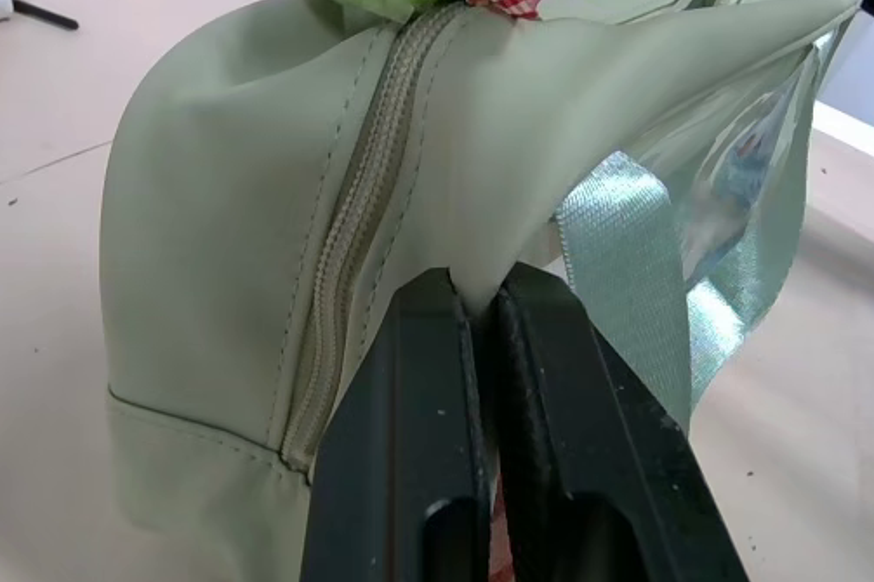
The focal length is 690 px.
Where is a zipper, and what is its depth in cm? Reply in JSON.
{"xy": [381, 146], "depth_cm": 10.8}
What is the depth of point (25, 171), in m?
0.286
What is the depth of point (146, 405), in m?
0.142
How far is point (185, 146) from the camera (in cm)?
12.3
